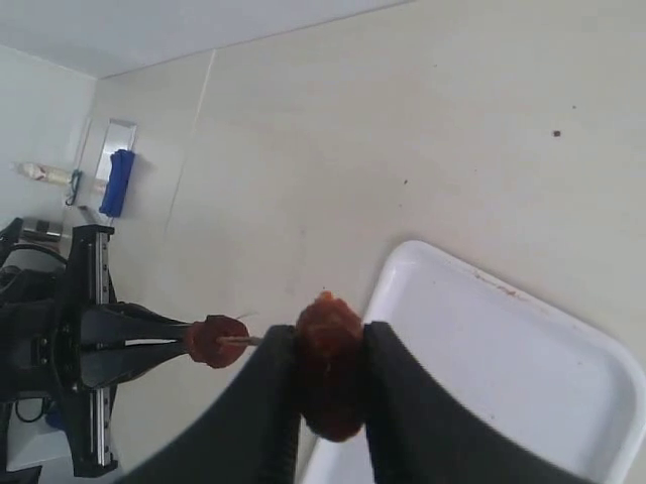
More than 310 cm between the camera and the spot at pixel (x=27, y=412)?
[a] No
[b] Yes
[a]
Tell me how far into the scene the spot at pixel (x=549, y=394) sits, measured from the camera.
[a] 43.8 cm
[b] 116.5 cm
[c] 26.9 cm
[d] 71.5 cm
[c]
Which is the more distant of the spot at pixel (x=332, y=387) and the spot at pixel (x=244, y=143)?
[a] the spot at pixel (x=244, y=143)
[b] the spot at pixel (x=332, y=387)
[a]
Which is more close to camera, the spot at pixel (x=462, y=418) or the spot at pixel (x=533, y=52)?
[a] the spot at pixel (x=462, y=418)
[b] the spot at pixel (x=533, y=52)
[a]
Range to the spot at pixel (x=274, y=237)?
[a] 35.1 cm
[b] 55.1 cm
[c] 86.4 cm
[b]
